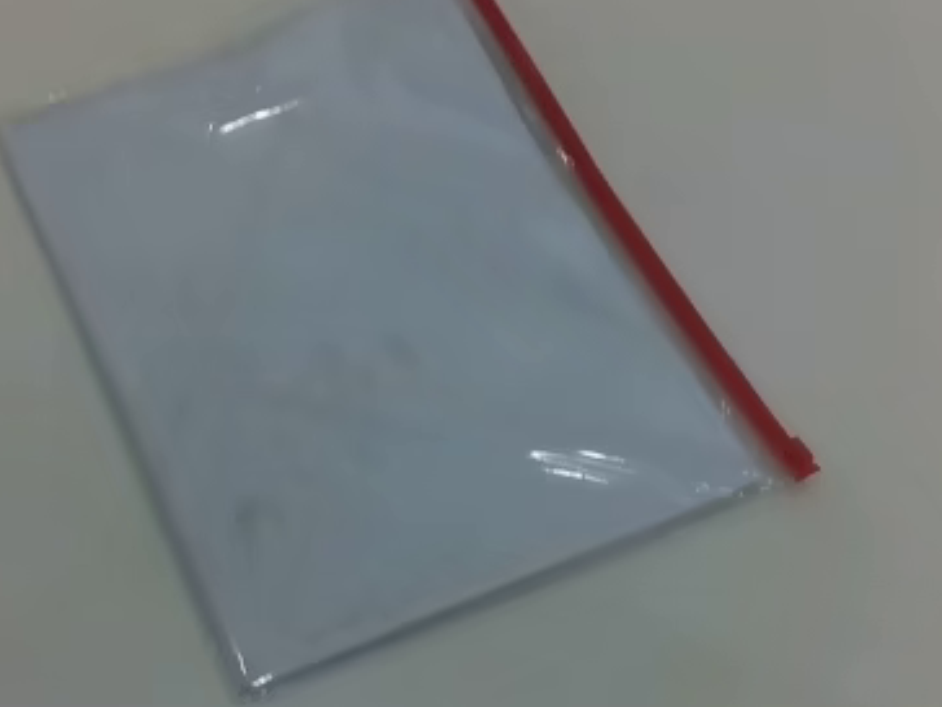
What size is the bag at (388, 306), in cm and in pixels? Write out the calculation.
Real size: about 22.7 cm
Edge pixels: (122, 422), (620, 205)
Size in pixels = sqrt((620 - 122)^2 + (422 - 205)^2) = 543 px
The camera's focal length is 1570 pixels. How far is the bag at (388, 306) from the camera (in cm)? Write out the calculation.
Distance = focal length * real size / size in pixels = 1570 * 22.7 / 543 = 65.6 cm
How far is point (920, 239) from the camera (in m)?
0.652
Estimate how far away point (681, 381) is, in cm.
61.7
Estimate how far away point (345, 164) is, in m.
0.679
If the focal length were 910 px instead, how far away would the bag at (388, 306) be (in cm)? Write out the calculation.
Distance = focal length * real size / size in pixels = 910 * 22.7 / 543 = 38.0 cm
